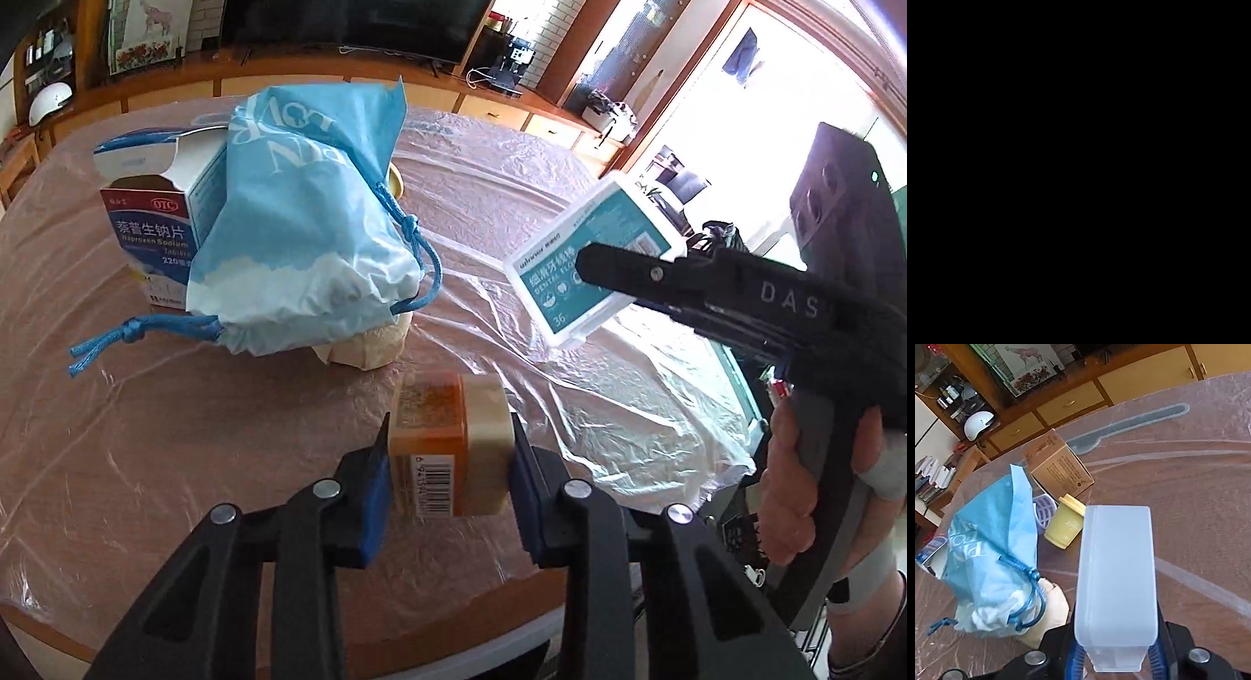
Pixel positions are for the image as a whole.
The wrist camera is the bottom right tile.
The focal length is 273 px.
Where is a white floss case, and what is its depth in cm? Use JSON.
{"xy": [1114, 579], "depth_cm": 8.4}
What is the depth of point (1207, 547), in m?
0.181
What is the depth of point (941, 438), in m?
1.836
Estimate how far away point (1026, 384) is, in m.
1.665
